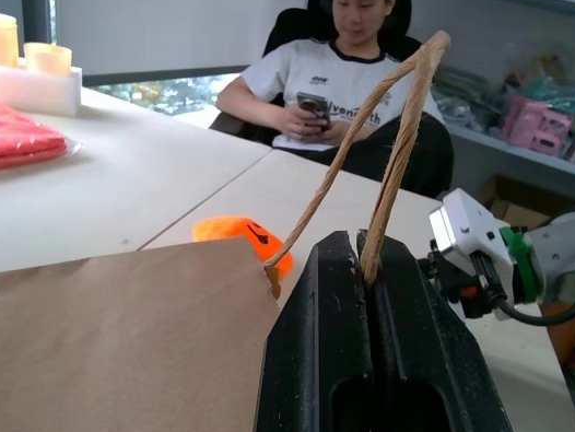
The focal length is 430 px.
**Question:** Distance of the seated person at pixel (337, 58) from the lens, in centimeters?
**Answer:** 114.8cm

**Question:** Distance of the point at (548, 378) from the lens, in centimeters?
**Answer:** 35.6cm

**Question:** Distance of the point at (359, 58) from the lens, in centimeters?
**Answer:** 115.6cm

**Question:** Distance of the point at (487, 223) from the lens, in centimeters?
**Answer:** 27.9cm

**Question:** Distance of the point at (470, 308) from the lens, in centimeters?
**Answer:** 29.0cm

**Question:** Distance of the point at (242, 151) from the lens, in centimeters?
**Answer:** 69.9cm

